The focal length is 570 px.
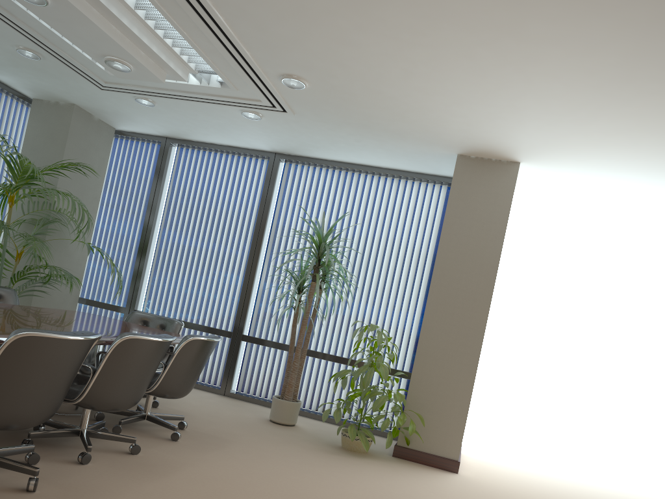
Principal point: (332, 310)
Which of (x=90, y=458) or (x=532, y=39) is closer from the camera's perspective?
(x=532, y=39)

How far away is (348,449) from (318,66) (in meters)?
3.37

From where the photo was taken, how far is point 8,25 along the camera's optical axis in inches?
188

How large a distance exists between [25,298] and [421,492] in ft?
16.7

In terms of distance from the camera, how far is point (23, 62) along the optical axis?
222 inches

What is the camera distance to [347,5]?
11.2 ft

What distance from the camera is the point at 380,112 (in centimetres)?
497

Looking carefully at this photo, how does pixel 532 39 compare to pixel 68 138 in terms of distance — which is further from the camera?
pixel 68 138

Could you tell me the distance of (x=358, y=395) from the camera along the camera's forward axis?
5.85 m

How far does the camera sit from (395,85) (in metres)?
4.37

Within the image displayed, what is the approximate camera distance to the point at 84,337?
297 cm

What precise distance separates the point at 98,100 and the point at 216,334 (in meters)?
2.98

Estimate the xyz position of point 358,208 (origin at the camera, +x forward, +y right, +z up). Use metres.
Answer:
(6.81, 0.31, 1.21)

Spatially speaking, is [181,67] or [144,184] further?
[144,184]

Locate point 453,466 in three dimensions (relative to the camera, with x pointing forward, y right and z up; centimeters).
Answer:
(546, 116, -149)

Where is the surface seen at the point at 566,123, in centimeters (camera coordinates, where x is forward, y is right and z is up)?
(441, 180, 144)

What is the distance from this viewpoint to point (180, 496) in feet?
11.0

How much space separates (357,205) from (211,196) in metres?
1.94

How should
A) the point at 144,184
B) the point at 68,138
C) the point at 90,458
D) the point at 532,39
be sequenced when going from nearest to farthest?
the point at 532,39 < the point at 90,458 < the point at 68,138 < the point at 144,184

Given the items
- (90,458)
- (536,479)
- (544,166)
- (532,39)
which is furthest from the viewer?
(536,479)

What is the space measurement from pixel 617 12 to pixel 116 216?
6428mm

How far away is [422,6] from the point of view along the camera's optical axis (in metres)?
3.25

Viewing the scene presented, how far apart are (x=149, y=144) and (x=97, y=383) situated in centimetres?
496
